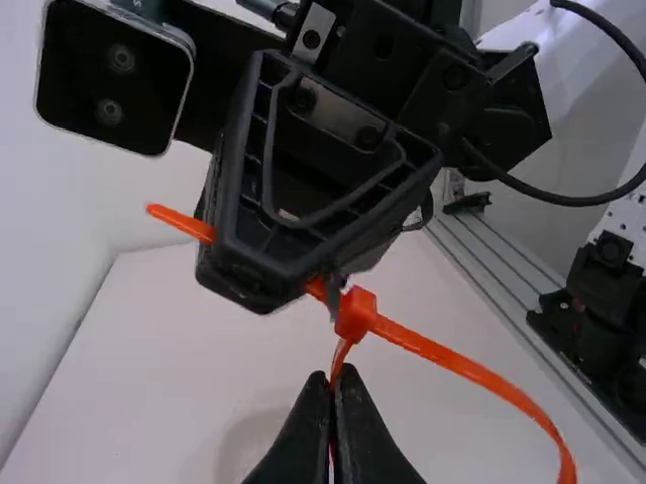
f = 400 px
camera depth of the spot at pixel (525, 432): 44 cm
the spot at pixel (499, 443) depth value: 43 cm
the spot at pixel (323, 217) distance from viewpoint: 8 cm
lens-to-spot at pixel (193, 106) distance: 16 cm
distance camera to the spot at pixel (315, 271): 8 cm
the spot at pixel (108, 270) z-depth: 83 cm
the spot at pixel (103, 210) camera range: 84 cm
